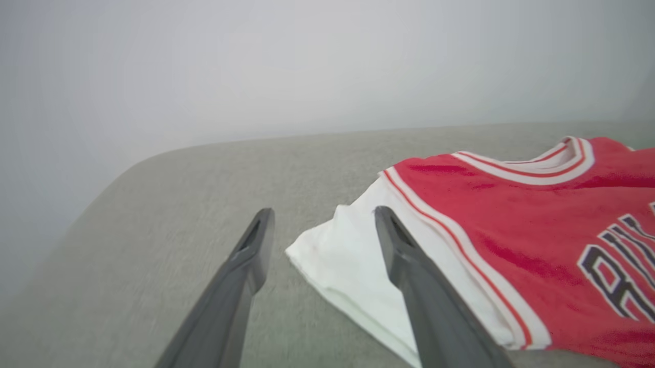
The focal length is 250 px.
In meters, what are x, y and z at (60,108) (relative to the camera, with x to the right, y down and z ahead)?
(-0.512, -0.137, 0.464)

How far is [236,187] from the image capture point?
0.28 m

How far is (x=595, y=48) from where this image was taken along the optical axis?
0.46 metres

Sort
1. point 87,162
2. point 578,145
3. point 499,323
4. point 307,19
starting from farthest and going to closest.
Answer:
point 87,162, point 307,19, point 578,145, point 499,323

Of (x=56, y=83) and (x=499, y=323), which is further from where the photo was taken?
(x=56, y=83)

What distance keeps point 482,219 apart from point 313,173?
0.550ft

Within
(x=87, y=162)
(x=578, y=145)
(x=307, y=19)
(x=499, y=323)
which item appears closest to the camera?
(x=499, y=323)

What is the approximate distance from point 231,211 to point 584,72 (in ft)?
2.34

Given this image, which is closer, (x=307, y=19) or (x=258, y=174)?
(x=258, y=174)

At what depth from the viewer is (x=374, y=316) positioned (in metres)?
0.16

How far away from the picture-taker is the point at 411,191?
23.2 cm

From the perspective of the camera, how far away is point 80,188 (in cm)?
56.7

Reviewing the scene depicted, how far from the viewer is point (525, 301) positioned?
149 millimetres

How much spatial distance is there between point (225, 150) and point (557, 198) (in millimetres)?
377

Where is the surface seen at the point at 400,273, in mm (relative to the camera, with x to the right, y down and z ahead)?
(25, 31, 83)

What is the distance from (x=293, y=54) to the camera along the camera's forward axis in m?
0.43

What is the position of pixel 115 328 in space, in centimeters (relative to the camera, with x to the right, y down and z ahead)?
(-14.3, 10.2, 16.6)

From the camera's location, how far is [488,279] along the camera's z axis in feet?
0.54

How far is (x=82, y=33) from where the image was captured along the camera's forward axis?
389 millimetres

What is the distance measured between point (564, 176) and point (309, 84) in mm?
388

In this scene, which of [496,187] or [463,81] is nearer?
[496,187]

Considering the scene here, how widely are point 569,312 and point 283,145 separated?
1.040 feet

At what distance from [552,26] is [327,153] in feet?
1.61
